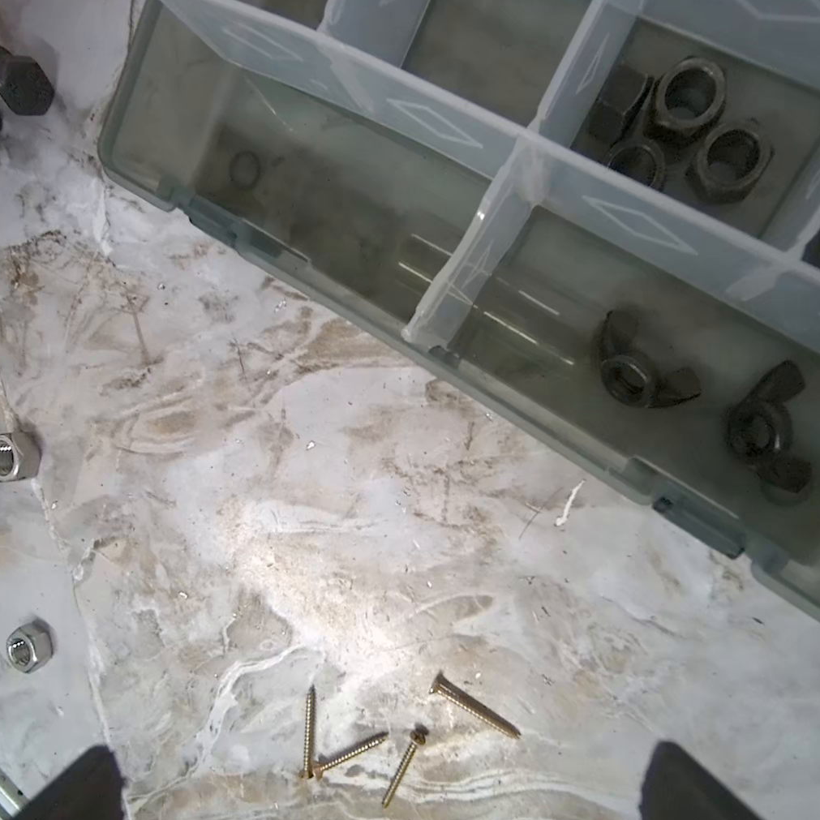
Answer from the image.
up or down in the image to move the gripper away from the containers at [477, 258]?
down
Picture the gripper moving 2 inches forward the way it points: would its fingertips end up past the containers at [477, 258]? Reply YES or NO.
NO
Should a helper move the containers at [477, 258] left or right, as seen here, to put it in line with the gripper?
left
